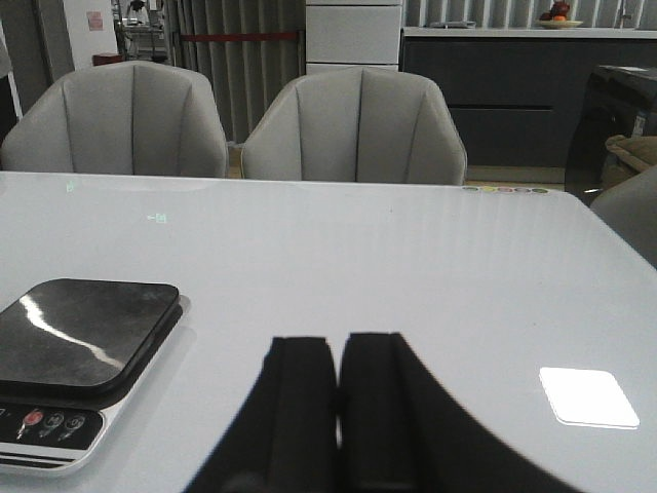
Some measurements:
Input: Could you estimate how far the scale near (88,329) is from the camera in inches? A rough figure will do.
Output: 16
Input: What's the depth of point (26,140) in this frame in inches? A rough figure will do.
Output: 43
Input: I want to know how far point (112,283) is from the camera. Answer in inches. A rough figure will do.
Output: 19
Input: How much distance separates the camera from point (107,463) in inches? A rough figure will do.
Output: 13
